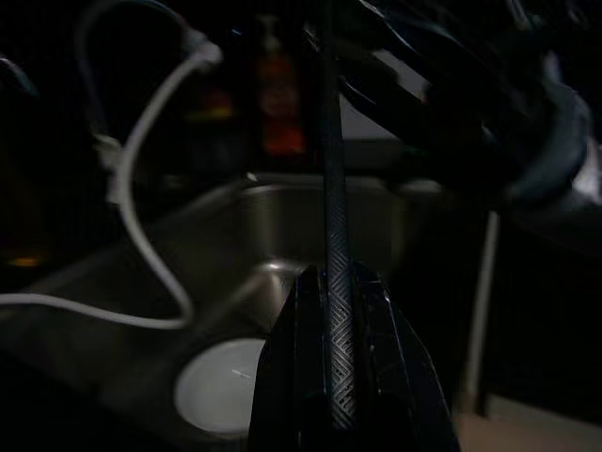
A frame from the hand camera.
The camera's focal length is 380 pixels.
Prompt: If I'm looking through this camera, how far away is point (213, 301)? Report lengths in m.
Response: Roughly 0.637 m from the viewpoint.

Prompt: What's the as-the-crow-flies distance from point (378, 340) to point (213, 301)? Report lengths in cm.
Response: roughly 60.2 cm

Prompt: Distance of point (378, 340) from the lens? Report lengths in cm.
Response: About 7.1 cm from the camera.

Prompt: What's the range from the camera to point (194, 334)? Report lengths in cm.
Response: Its depth is about 58.7 cm.

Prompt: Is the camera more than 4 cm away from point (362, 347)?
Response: Yes

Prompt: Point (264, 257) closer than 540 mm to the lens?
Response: No

